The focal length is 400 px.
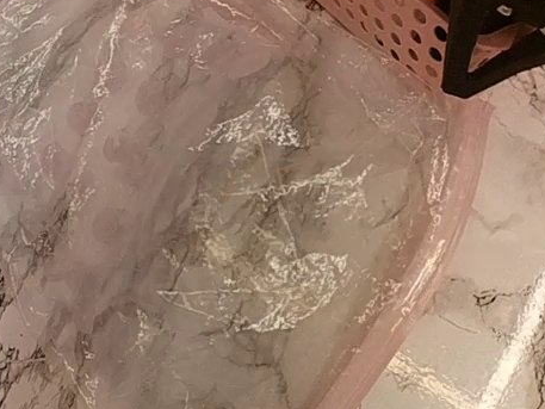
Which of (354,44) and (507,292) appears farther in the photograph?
(354,44)

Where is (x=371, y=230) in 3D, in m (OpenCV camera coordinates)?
(0.054, 0.014, 0.214)

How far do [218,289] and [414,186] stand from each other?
124 mm

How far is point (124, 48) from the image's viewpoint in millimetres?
295

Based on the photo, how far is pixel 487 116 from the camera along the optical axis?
226 mm

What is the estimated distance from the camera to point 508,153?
216 mm

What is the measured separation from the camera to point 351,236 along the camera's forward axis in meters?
0.214

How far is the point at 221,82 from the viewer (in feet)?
0.866

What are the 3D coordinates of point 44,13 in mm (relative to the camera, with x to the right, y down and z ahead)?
(-237, -197, 341)

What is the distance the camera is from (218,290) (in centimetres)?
21.7

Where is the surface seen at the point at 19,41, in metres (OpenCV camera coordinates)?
(-0.258, -0.167, 0.334)

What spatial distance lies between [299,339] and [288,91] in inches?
5.98

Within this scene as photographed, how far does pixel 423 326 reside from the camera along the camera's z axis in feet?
0.629

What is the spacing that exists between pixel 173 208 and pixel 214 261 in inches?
1.70

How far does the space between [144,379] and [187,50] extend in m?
0.223

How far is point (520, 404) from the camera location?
167 mm

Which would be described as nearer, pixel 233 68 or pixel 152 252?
pixel 152 252

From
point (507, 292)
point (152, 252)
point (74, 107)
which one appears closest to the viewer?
point (507, 292)

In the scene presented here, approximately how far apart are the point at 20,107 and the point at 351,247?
0.295 meters

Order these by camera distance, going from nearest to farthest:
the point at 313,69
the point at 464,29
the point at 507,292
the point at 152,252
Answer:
1. the point at 464,29
2. the point at 507,292
3. the point at 152,252
4. the point at 313,69

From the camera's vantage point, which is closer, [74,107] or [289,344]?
[289,344]

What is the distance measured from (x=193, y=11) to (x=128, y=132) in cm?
11.4

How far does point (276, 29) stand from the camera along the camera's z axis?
0.899 feet
